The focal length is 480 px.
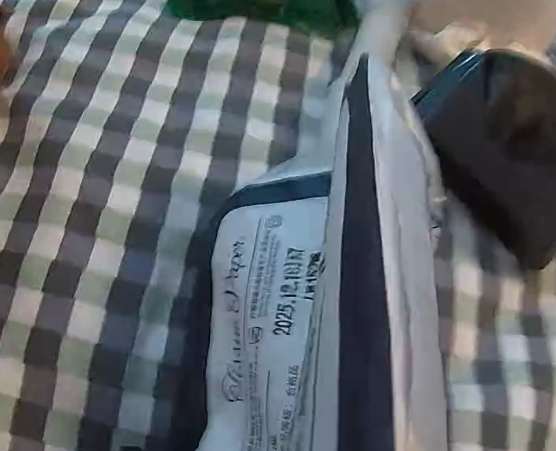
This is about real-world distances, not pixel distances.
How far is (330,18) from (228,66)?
54 mm

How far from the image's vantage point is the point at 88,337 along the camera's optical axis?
4.61 inches

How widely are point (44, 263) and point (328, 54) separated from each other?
0.448ft

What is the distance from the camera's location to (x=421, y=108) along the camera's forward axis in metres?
0.159

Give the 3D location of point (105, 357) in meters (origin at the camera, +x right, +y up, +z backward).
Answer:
(-0.045, -0.033, -0.115)

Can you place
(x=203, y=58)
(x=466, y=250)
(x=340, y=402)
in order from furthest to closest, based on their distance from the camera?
(x=203, y=58), (x=466, y=250), (x=340, y=402)

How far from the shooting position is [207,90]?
0.562 feet

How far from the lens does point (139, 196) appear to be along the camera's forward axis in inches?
5.60

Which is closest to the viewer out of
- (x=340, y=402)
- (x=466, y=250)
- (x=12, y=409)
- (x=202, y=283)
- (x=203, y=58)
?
(x=340, y=402)

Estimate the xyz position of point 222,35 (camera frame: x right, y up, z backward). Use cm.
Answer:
(-2.1, 8.0, -19.0)

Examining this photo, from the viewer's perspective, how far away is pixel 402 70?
0.195m

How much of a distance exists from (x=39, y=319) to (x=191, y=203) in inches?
2.21

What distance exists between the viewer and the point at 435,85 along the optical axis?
0.162 metres

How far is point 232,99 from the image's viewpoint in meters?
0.171

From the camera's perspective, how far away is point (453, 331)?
0.137 m

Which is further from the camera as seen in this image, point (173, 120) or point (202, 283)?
point (173, 120)

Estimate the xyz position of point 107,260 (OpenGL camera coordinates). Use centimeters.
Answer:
(-4.8, -0.9, -12.9)

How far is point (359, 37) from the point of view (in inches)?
7.43

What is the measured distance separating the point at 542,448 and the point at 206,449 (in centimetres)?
10.3

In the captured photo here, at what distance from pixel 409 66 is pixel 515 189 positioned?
0.263 ft

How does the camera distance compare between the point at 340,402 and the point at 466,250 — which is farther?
the point at 466,250

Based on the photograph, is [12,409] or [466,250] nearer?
[12,409]

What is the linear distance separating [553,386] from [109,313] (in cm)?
13.7
